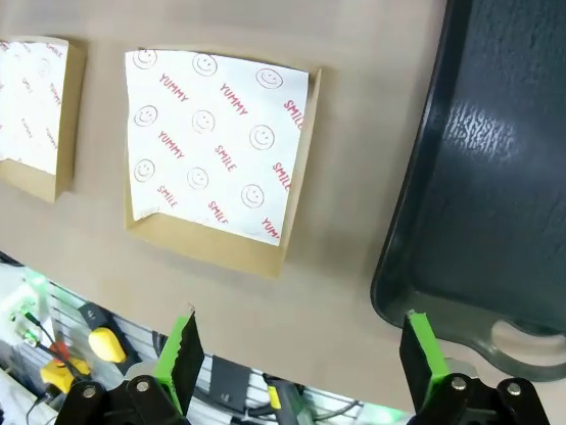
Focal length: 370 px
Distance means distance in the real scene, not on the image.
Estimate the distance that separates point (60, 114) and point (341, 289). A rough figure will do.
about 0.27m
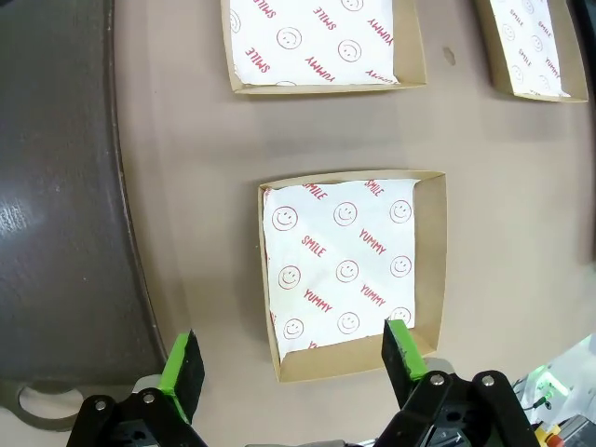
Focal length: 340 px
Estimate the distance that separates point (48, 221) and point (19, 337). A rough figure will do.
about 0.12m
